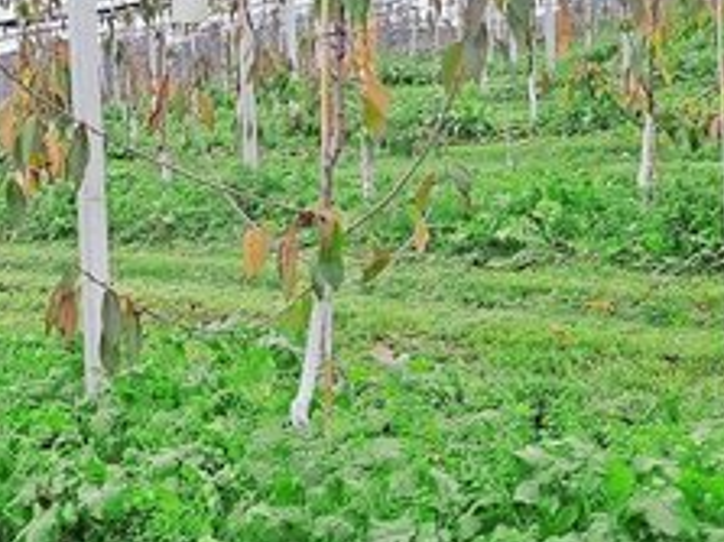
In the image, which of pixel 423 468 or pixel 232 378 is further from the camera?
pixel 232 378

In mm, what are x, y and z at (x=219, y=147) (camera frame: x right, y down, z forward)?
(-1530, -1321, 14404)

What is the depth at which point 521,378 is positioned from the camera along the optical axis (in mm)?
4963

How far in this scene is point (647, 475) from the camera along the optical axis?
2877 mm

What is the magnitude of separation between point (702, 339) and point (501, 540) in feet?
10.3

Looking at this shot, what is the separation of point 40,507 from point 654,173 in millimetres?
5805

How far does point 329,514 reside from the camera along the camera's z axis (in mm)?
2881

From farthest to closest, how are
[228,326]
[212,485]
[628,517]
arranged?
[228,326] → [212,485] → [628,517]

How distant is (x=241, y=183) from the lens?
10.6 meters

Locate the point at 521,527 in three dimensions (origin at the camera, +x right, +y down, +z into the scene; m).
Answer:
(0.31, 0.50, 2.72)

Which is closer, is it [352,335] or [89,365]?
[89,365]

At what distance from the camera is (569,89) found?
1122cm

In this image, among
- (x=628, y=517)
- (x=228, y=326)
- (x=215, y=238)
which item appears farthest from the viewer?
(x=215, y=238)

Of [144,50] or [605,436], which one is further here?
[144,50]

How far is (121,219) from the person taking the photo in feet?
32.9

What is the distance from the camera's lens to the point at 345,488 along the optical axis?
2.94 meters

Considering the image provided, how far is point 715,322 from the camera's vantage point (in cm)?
585

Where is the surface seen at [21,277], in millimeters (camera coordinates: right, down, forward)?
(-2213, 40, 8582)

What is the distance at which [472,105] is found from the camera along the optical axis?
13.8 metres

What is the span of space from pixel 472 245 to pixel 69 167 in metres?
4.13

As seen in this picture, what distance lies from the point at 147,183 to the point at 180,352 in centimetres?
649

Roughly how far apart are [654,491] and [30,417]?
6.06ft

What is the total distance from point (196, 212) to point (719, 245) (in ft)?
13.4
